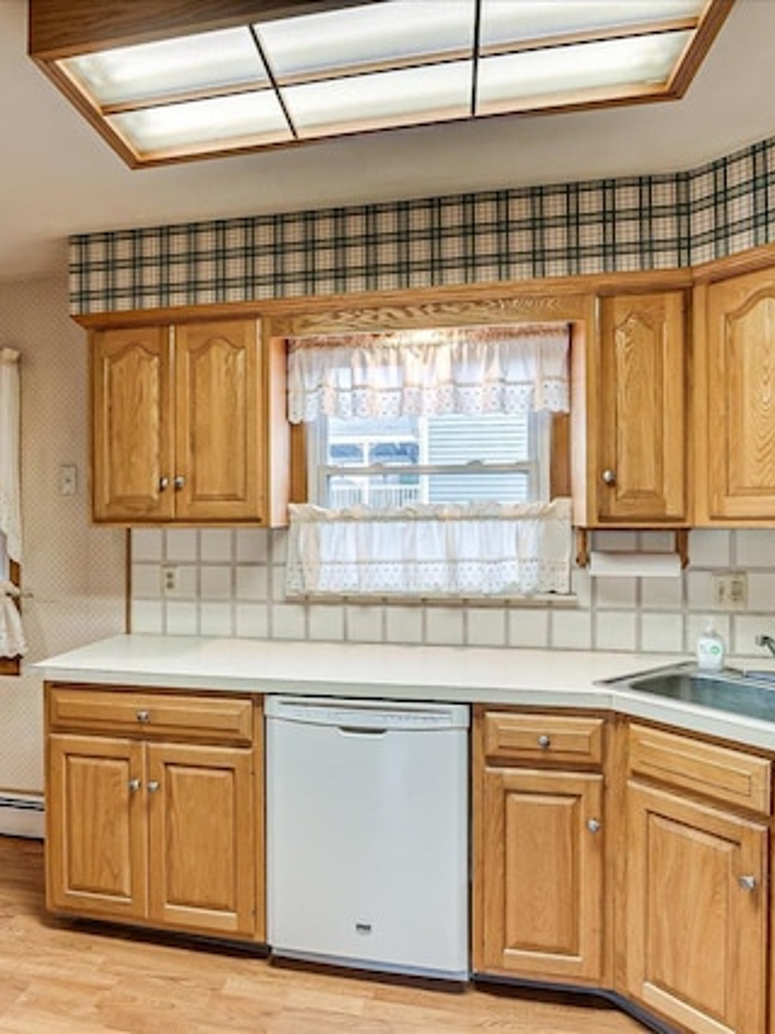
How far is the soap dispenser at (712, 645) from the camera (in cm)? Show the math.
Opposite edges: (711, 620), (711, 670)
Actual size ≈ 15.1 cm
Size in the image = 670 - 620 = 50 px
Focal length ≈ 770 px
Distance from the camera = focal length · actual size / size in the image = 770 · 15.1 / 50 = 232.5 cm
